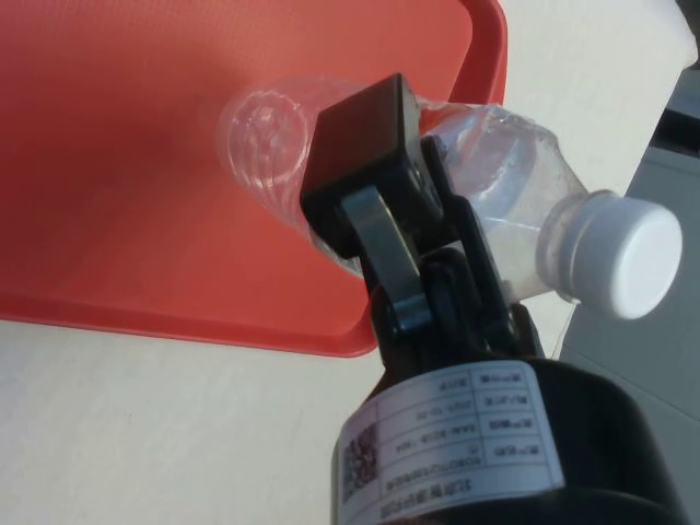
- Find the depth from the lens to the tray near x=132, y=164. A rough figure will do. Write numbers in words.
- Thirty-five centimetres
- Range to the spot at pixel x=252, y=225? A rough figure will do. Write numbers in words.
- Forty centimetres
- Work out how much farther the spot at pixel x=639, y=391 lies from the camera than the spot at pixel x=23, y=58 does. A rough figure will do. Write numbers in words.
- Eighty-eight centimetres
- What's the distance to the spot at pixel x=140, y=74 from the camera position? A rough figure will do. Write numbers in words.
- Thirty-four centimetres
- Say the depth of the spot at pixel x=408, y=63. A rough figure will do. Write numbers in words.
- Forty-two centimetres
